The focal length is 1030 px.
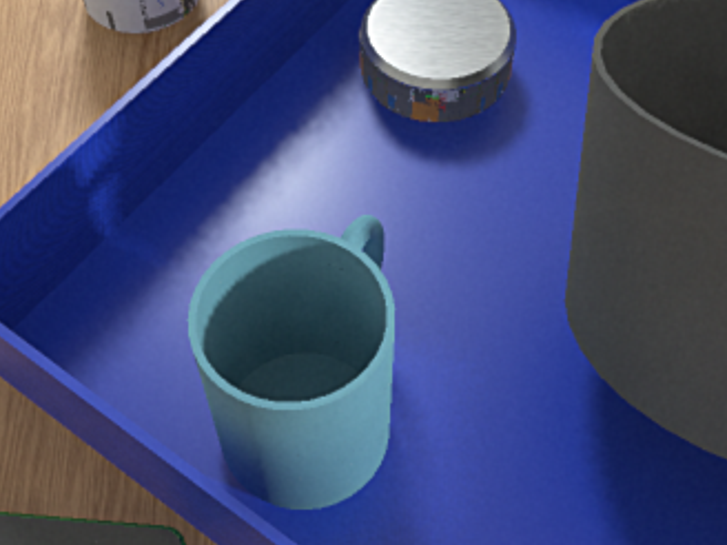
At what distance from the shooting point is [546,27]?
23.94 inches

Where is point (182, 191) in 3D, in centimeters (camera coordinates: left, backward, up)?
(9.6, -54.5, 4.3)

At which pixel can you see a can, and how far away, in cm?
(437, 49), 55.1 cm

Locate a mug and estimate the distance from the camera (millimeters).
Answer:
[293, 348], 485 millimeters

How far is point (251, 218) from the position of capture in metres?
0.54

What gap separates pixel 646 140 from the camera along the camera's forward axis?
35.0cm

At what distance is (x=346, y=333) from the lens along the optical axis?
46.1 cm

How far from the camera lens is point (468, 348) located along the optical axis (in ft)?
1.63

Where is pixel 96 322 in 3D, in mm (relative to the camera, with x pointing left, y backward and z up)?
(131, -503, -24)

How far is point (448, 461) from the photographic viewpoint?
0.47 m

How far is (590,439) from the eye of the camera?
0.47 metres

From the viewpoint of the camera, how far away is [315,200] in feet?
1.78
